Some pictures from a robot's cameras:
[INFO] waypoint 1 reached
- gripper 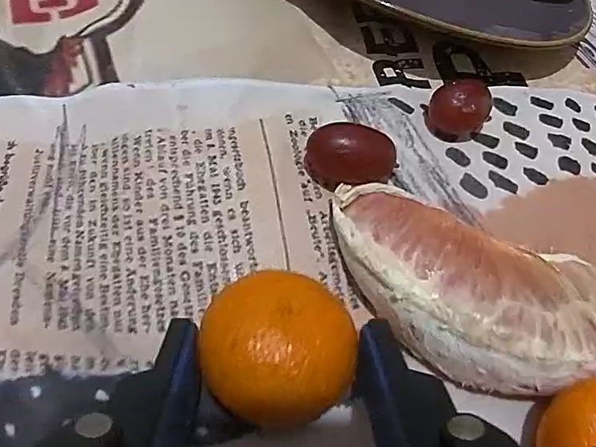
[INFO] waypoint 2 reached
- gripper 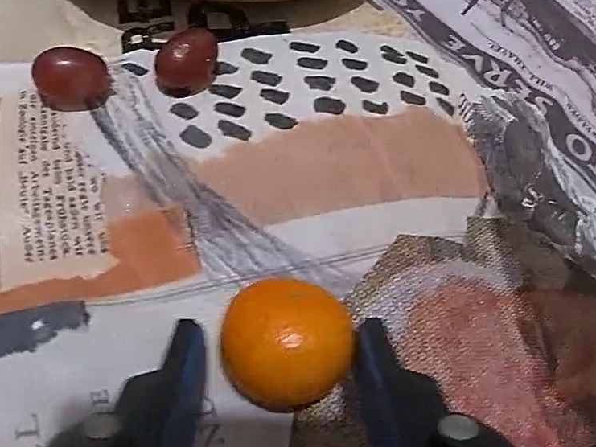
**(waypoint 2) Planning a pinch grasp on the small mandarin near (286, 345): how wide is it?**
31 mm

